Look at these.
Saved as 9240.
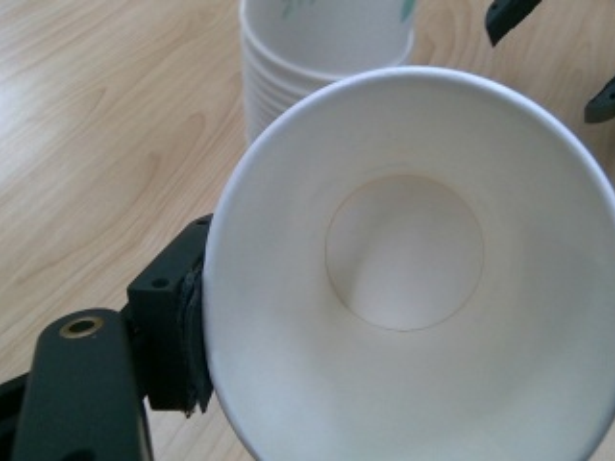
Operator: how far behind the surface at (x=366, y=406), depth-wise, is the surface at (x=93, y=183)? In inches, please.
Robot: 6.2 inches.
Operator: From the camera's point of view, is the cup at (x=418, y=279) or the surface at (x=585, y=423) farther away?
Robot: The cup at (x=418, y=279).
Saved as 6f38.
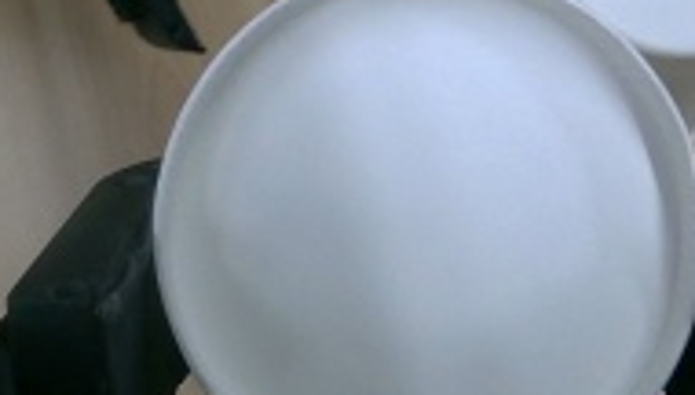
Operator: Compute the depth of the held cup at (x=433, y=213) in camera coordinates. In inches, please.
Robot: 3.2 inches.
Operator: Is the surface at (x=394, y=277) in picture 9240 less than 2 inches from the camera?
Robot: No.
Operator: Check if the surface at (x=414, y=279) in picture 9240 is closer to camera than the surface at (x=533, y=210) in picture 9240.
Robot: No.
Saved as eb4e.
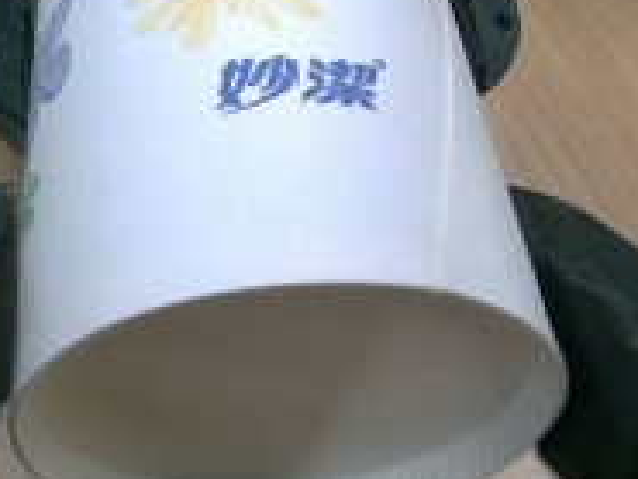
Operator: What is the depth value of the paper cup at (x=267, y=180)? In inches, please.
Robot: 2.4 inches.
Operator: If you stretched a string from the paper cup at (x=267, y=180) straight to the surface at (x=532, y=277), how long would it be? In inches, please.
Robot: 1.1 inches.
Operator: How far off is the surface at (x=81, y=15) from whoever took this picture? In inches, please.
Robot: 3.0 inches.
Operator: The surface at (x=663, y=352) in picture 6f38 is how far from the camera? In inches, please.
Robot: 3.0 inches.
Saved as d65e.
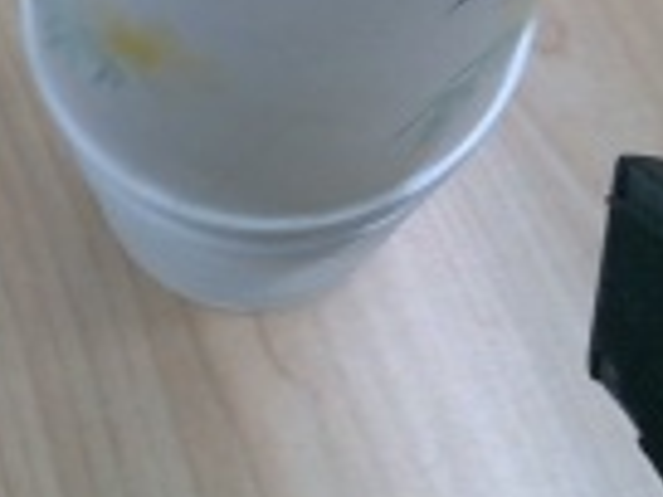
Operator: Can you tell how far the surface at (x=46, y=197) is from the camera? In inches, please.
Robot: 9.9 inches.
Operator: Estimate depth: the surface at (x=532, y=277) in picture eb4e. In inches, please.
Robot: 2.9 inches.
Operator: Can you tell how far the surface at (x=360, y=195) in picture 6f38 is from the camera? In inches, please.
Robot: 3.2 inches.
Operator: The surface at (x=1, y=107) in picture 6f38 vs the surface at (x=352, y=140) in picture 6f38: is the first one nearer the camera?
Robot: No.
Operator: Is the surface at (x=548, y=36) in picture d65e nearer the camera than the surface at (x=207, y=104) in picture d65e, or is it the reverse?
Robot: The surface at (x=207, y=104) in picture d65e.
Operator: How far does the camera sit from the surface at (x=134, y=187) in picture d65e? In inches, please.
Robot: 5.9 inches.
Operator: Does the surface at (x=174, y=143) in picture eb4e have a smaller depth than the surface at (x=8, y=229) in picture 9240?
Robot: Yes.
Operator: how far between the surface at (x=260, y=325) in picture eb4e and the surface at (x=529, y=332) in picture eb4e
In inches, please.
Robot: 0.9 inches.
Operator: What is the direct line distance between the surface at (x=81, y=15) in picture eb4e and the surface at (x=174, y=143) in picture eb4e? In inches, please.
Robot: 0.9 inches.
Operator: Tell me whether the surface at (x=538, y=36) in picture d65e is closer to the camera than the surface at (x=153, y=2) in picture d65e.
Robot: No.
